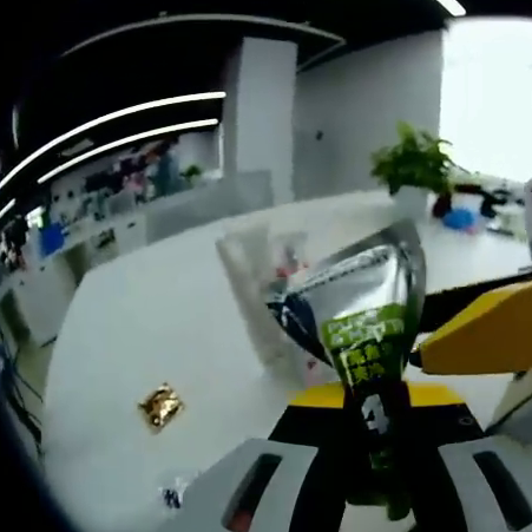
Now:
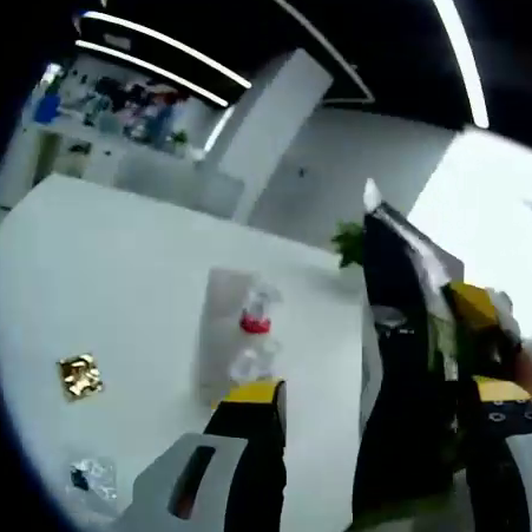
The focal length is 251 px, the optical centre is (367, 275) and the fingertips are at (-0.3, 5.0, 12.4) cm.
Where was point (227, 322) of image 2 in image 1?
[258, 286]
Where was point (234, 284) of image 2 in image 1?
[246, 243]
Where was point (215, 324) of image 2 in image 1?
[249, 294]
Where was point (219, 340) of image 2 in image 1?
[262, 306]
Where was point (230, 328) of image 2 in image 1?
[267, 290]
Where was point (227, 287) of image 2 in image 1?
[241, 253]
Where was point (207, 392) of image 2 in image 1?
[278, 365]
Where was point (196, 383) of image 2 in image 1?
[265, 362]
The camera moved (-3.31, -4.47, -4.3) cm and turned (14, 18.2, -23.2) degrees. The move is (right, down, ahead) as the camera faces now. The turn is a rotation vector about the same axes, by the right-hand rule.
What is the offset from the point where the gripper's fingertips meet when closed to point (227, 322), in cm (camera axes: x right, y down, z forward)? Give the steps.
Match in image 1: (258, 286)
Lens distortion: too large to triangulate
Depth by eye ≈ 22.9 cm
Right of the camera ≈ -14.7 cm
Down from the camera ≈ 5.0 cm
Offset = (right, down, depth) - fingertips = (-14.7, 5.0, 22.9) - (-0.3, 5.0, 12.4) = (-14.4, 0.0, 10.5) cm
Would the fingertips close on that exact spot? no
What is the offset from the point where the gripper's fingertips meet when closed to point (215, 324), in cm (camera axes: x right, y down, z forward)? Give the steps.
Match in image 1: (249, 294)
Lens distortion: too large to triangulate
Depth by eye ≈ 21.6 cm
Right of the camera ≈ -15.4 cm
Down from the camera ≈ 5.0 cm
Offset = (right, down, depth) - fingertips = (-15.4, 5.0, 21.6) - (-0.3, 5.0, 12.4) = (-15.1, 0.0, 9.2) cm
Would the fingertips close on that exact spot? no
